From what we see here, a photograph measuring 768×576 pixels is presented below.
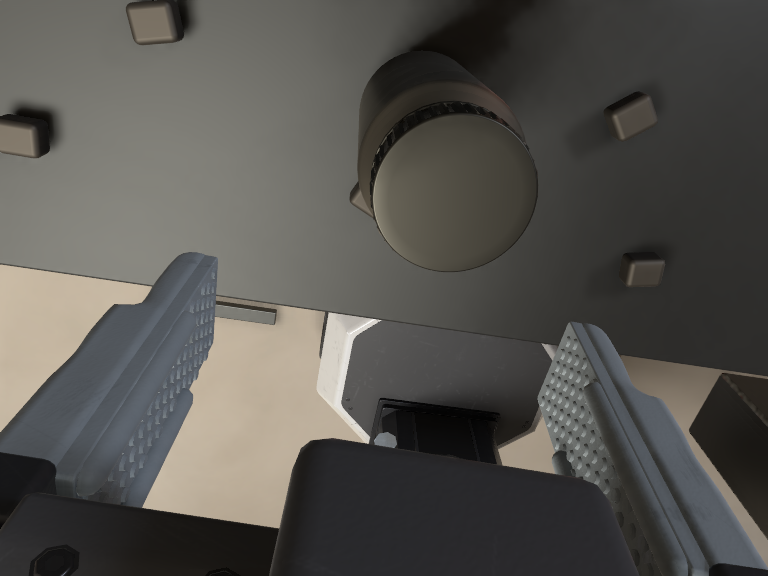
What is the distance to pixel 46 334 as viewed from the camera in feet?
4.305

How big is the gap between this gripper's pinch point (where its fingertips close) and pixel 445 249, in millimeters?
78

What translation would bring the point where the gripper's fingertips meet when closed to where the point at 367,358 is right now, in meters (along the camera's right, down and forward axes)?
(-0.032, 0.121, 0.912)

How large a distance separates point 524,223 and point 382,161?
61mm

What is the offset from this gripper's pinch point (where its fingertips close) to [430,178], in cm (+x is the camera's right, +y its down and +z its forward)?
(1.6, -5.3, 5.5)

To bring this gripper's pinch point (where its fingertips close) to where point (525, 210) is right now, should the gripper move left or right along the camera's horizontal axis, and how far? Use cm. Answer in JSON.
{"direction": "right", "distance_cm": 5.4}

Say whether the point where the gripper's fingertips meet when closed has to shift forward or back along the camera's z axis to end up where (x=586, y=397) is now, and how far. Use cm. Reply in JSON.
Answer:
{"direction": "back", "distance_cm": 2.8}

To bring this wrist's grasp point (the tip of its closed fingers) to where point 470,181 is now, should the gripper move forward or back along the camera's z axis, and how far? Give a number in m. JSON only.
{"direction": "forward", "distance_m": 0.056}

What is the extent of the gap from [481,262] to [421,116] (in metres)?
0.063

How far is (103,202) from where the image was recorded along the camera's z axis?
1.248 ft

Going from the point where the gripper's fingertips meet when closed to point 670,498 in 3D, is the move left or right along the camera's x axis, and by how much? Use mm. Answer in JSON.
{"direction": "right", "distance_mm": 51}

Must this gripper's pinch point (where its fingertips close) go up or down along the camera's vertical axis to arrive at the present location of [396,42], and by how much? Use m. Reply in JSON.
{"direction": "up", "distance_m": 0.159}

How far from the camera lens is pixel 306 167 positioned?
37.4 centimetres

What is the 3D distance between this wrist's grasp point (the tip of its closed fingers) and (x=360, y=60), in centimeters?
23.9

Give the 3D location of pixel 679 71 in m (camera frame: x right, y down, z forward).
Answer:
(0.184, -0.135, 0.352)

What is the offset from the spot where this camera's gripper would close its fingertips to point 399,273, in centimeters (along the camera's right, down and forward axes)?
(1.0, -2.3, 25.5)

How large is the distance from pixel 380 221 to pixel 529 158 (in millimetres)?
61

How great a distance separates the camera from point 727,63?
35.1 centimetres

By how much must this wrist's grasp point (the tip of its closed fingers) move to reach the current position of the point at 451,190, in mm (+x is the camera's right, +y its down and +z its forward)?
(25, -49, 58)

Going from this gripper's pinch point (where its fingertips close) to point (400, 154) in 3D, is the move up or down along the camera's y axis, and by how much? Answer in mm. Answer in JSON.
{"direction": "up", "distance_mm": 61}
